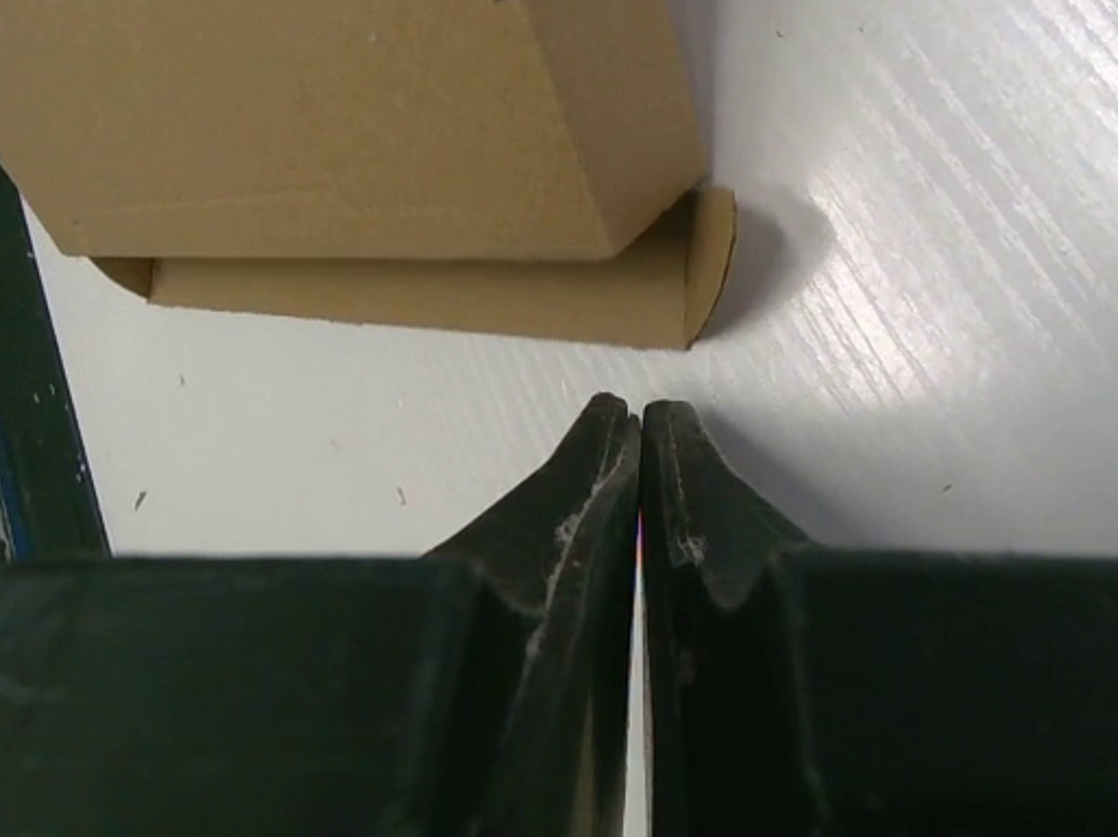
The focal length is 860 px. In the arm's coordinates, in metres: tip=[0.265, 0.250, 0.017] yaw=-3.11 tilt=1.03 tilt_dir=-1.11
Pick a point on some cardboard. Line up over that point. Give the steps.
Cardboard: pixel (643, 299)
Where the gripper would land: (671, 412)
Gap right in the image: about -0.003 m
Gap up in the image: about 0.021 m
Image right, in the arm's axes = (cos(yaw), sin(yaw)) = (cos(-3.11), sin(-3.11)) = (-1.000, -0.032)
Image up, in the arm's axes = (-sin(yaw), cos(yaw)) = (0.032, -1.000)
Move = gap right * image right + gap up * image up = -0.003 * (-1.000, -0.032) + 0.021 * (0.032, -1.000) = (0.004, -0.021) m
Goal = tip + move = (0.265, 0.250) + (0.004, -0.021) = (0.269, 0.229) m
Distance to move = sqrt(0.004^2 + (-0.021)^2) = 0.021 m
Lined up before the move (within 0.02 m)? 0.021 >= 0.02, so no
